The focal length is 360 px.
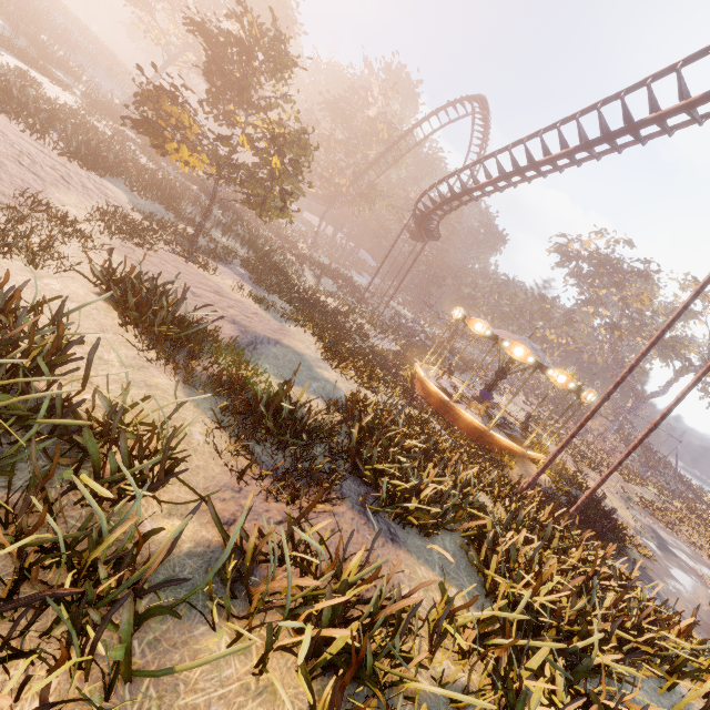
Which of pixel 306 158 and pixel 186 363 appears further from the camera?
pixel 306 158

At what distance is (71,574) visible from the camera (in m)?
2.76

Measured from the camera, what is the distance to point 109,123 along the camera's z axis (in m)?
22.4

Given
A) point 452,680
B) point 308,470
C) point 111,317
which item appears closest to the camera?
point 452,680

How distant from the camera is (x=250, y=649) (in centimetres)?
337

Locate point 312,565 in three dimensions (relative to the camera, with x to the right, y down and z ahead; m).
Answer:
(-0.52, 2.57, 4.35)

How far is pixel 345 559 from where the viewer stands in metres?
4.60

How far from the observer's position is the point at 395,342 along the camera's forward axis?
99.3 ft

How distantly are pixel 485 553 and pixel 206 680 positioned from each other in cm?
498

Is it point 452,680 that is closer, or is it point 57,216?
point 452,680

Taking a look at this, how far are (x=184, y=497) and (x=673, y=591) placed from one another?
72.9 ft

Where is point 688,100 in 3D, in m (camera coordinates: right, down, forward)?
(11.11, -8.48, 11.83)

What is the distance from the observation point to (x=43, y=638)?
2.68 m

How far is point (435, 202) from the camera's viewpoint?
2416 cm

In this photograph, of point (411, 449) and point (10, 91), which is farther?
point (10, 91)

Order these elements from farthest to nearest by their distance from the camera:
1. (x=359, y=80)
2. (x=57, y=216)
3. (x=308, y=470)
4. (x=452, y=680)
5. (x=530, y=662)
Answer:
(x=359, y=80)
(x=57, y=216)
(x=308, y=470)
(x=530, y=662)
(x=452, y=680)

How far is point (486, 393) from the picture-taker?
18.8 metres

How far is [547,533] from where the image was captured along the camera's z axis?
8.14 metres

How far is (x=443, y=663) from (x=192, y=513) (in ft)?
11.8

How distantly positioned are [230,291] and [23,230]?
5.71 meters

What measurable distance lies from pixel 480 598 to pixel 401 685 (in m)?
2.92

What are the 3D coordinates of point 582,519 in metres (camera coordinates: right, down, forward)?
(9.35, 6.75, 14.55)

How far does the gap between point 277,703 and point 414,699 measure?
1.39 meters
